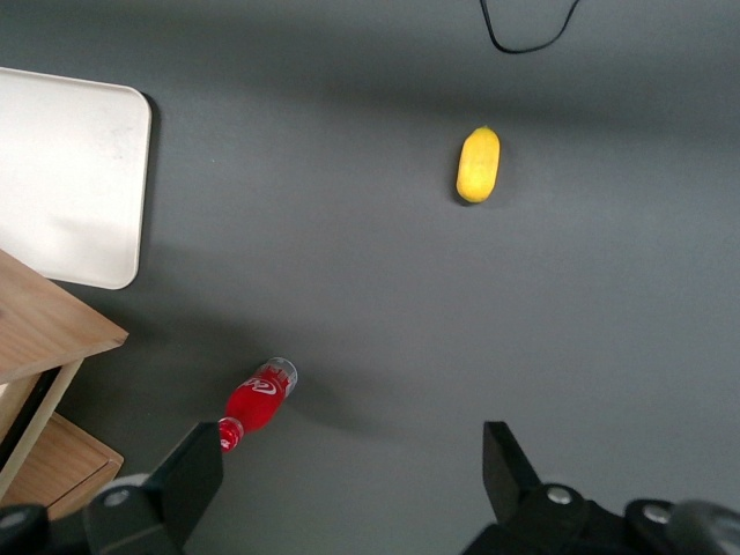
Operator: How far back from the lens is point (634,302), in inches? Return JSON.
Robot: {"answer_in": 22.6}
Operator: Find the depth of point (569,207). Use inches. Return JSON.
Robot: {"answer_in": 22.3}
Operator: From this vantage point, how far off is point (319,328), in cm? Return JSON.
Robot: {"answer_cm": 60.5}
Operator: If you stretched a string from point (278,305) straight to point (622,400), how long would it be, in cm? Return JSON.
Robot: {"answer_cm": 47.9}
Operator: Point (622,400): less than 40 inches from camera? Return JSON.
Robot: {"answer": true}
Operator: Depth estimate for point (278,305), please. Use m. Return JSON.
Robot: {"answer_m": 0.605}
